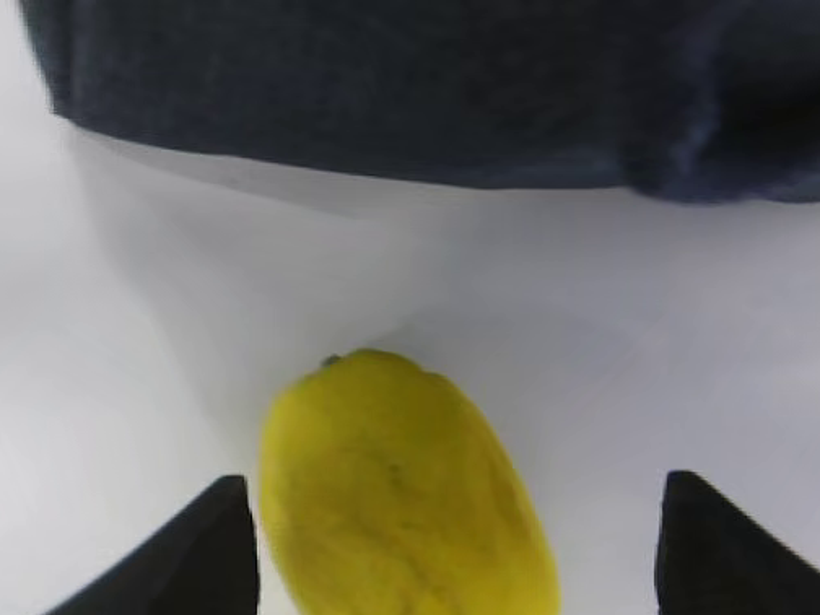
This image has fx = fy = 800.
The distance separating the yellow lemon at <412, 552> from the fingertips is 0.9 centimeters.
